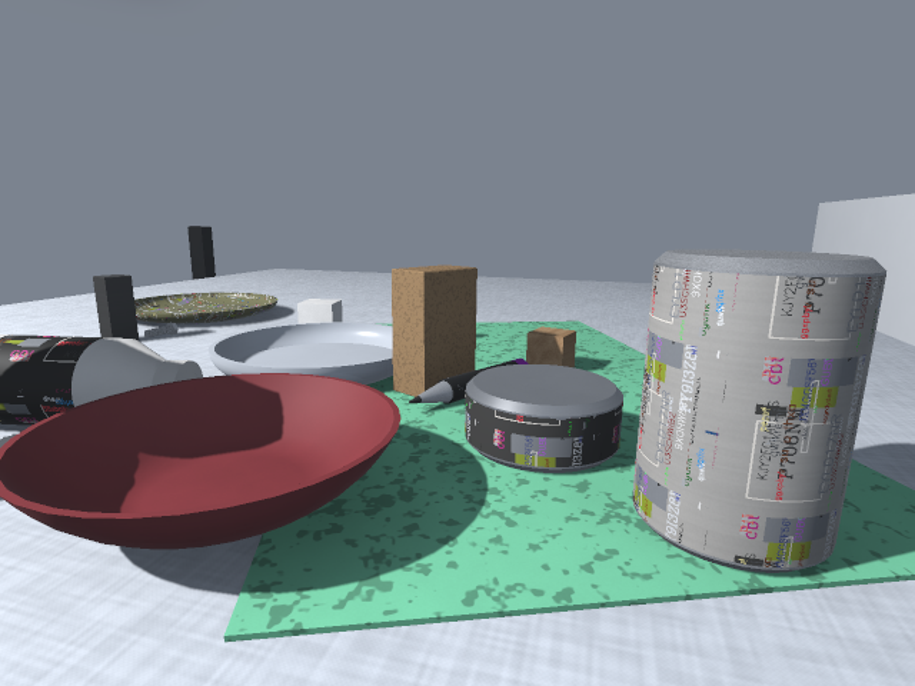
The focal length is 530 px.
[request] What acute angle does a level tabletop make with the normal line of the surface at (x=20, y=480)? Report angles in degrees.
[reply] 36°
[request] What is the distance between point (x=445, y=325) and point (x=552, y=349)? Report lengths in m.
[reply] 0.107 meters
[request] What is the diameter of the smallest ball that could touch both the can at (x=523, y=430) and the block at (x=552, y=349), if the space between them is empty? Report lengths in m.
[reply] 0.099 meters
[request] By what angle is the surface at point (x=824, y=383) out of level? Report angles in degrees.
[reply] 90°
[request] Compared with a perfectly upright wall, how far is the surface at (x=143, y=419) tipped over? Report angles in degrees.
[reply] 40°
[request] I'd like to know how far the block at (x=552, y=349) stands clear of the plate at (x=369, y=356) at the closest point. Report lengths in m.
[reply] 0.086 meters
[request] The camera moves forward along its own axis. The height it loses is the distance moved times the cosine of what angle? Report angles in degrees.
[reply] 77°
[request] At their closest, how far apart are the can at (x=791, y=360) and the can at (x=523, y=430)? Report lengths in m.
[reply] 0.024 meters
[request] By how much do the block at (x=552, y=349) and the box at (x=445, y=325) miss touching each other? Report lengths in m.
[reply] 0.062 meters
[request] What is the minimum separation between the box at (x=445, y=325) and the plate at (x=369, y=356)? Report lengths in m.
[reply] 0.004 meters
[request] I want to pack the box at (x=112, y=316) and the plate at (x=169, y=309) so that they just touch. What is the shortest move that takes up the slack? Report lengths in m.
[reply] 0.043 meters
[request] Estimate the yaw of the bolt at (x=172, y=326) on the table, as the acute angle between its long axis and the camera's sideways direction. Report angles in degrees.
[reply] 68°
